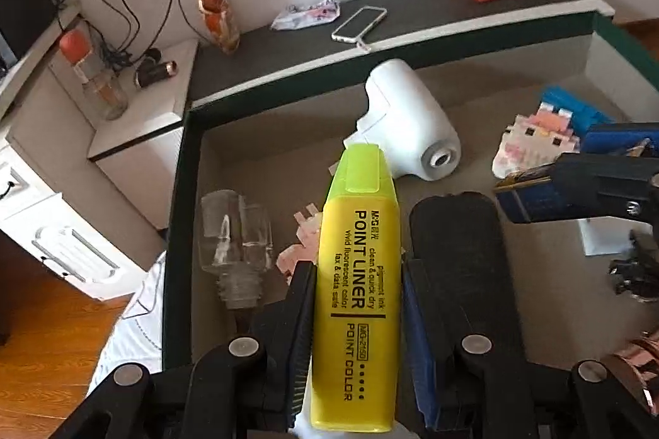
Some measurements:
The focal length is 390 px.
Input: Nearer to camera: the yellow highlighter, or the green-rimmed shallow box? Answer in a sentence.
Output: In this photo, of the yellow highlighter and the green-rimmed shallow box, the one closer to the camera is the yellow highlighter.
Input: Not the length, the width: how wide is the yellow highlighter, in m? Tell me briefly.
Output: In reality, the yellow highlighter is 0.025 m wide.
